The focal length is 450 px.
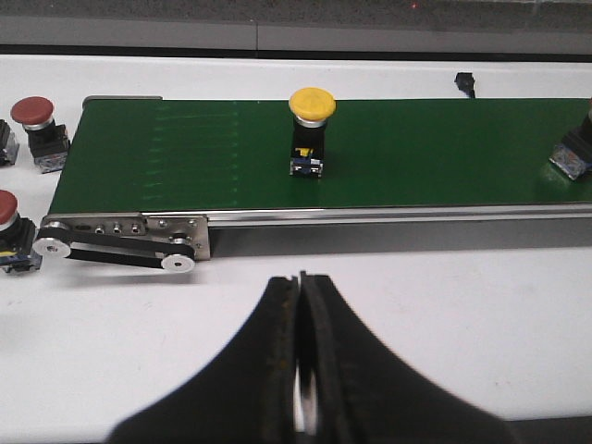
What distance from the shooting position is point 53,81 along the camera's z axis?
586mm

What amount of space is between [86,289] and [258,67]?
376mm

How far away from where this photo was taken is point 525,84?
648mm

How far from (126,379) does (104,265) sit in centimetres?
11.2

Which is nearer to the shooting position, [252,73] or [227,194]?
[227,194]

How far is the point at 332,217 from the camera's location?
39.6 cm

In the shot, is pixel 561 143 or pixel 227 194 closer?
pixel 227 194

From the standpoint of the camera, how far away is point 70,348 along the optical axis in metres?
0.371

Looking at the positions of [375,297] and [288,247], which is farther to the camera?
[288,247]

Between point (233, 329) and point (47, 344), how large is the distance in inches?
5.89

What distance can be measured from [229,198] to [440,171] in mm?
197

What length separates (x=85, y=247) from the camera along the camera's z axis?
0.368 meters

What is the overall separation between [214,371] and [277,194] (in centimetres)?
32.6

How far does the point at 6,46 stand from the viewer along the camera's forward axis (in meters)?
0.625

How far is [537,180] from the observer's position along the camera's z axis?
424 millimetres

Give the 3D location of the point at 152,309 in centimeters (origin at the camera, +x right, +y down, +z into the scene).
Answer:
(-12.6, 9.4, 39.6)

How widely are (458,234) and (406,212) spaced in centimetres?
10.3

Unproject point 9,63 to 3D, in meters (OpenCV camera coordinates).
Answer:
(-0.381, -0.183, 0.606)

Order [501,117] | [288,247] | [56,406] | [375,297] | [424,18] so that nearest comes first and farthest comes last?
[56,406], [375,297], [288,247], [501,117], [424,18]

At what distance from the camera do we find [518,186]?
419 mm

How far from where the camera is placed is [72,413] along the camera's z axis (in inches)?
13.41

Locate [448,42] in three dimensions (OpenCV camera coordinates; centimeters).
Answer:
(21.7, -22.9, 65.5)

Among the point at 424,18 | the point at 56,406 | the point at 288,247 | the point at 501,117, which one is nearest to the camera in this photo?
the point at 56,406
